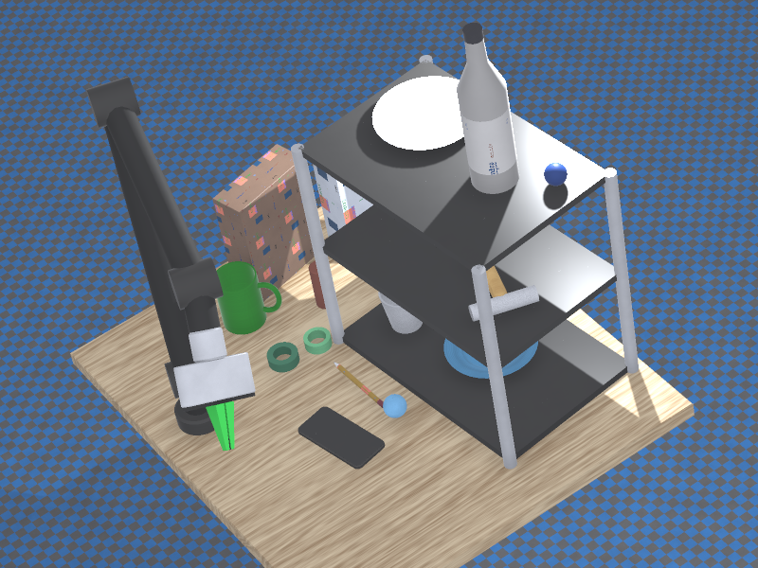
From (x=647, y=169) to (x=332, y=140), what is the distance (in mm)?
1985

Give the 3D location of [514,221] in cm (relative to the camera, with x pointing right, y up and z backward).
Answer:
(20.8, 9.5, -431.7)

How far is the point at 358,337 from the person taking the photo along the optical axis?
4796mm

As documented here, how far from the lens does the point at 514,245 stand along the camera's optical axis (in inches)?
168.82

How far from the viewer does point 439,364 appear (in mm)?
4723

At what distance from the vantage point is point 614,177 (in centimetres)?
436.1

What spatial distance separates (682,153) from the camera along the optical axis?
20.985 ft

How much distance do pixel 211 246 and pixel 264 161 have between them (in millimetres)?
1578

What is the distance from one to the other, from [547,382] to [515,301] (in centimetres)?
24.0

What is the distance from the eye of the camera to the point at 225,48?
689.7 cm

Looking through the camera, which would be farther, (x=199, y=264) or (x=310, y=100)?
(x=310, y=100)

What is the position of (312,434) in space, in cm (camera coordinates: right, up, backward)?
(-11.0, -24.8, -466.0)

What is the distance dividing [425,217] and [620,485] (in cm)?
152.1

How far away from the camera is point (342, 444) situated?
4.634 metres

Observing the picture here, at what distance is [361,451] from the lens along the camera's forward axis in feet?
15.150

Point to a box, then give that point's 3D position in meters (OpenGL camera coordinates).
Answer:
(265, 220), at (-0.193, 0.109, -4.820)

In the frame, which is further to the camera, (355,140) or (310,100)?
(310,100)

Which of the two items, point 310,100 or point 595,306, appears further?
point 310,100
